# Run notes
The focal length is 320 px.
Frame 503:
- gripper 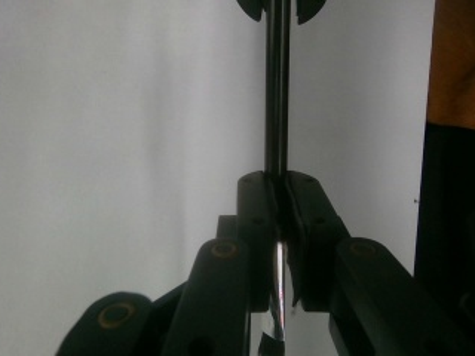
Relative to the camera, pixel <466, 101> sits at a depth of 9.1 in.
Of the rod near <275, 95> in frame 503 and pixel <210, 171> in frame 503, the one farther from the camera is pixel <210, 171> in frame 503.
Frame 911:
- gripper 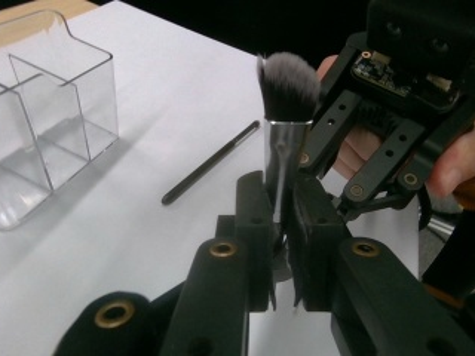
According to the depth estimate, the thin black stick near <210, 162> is 12.2 in from the camera.
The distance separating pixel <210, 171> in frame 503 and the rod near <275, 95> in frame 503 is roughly 3.2 in.
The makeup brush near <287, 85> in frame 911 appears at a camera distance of 2.6 in.
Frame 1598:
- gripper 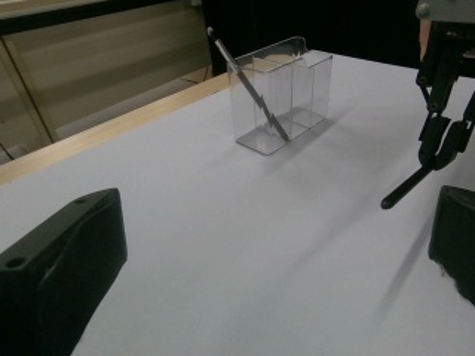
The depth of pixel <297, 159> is 14.5 in.
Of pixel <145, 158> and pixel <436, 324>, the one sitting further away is pixel <145, 158>.
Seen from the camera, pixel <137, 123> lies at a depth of 20.2 in.
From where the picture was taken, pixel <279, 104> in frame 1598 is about 13.9 in away.
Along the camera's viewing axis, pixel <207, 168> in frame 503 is 6.6 in out.
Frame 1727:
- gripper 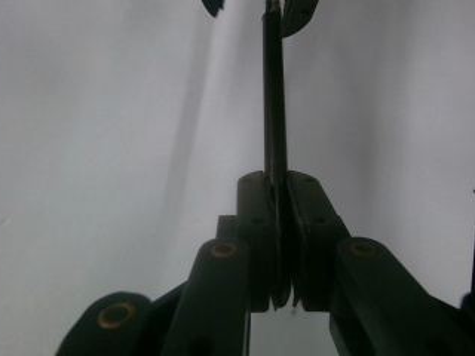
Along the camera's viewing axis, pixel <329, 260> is 3.0 in out.
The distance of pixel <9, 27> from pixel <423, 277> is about 9.3 in.
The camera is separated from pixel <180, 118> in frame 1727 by 6.3 in.
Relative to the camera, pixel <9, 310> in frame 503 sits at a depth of 6.1 in.
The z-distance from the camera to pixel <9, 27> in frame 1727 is 6.2 in.
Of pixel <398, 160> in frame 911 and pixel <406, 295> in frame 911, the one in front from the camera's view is pixel <406, 295> in frame 911.
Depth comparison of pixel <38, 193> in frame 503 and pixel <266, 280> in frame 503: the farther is pixel <38, 193> in frame 503.
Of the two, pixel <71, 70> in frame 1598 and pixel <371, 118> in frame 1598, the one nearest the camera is pixel <371, 118> in frame 1598.
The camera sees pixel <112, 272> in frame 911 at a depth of 8.9 in.
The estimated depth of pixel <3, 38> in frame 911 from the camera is 8.9 in.
